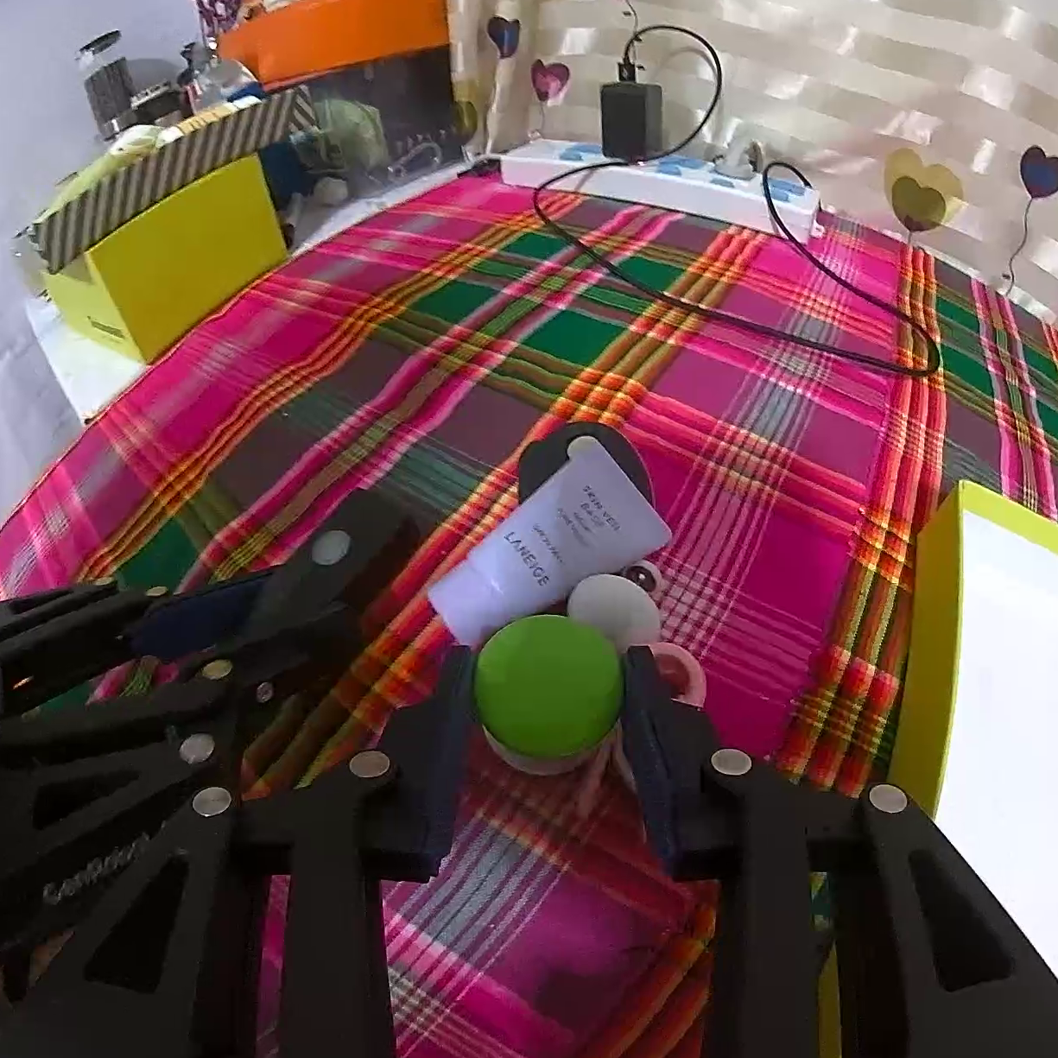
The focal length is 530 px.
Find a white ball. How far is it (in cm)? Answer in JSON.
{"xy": [614, 609], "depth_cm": 13.0}
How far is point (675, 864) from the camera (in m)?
0.065
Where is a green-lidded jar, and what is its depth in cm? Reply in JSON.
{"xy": [548, 685], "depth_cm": 11.2}
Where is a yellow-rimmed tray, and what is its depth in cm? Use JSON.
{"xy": [928, 624], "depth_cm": 13.0}
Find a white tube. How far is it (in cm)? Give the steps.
Position in the image: (556, 547)
Endpoints: (451, 630), (631, 483)
Size in the image = √((631 - 451)² + (630 - 483)²) = 232 px
Actual size ≈ 6.3 cm
Depth = focal length · actual size / size in the image = 530 · 6.3 / 232 = 14.4 cm
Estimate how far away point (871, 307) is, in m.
0.254
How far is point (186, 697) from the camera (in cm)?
8.8
